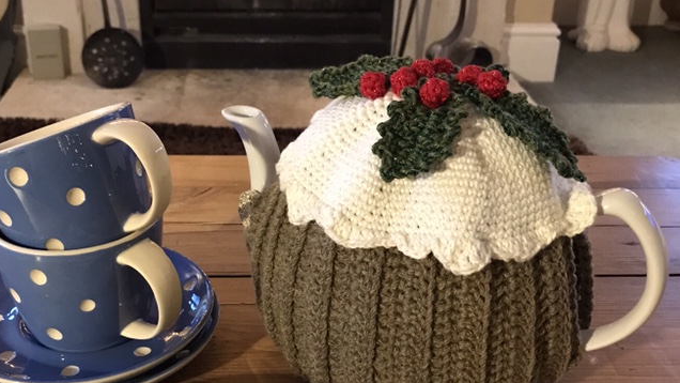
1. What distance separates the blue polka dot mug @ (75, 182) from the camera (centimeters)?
75.5 cm
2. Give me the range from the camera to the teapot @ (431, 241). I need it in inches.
26.7 in
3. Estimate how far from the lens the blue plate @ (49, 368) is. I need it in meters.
0.789 m
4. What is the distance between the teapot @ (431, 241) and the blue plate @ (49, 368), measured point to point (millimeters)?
259 mm
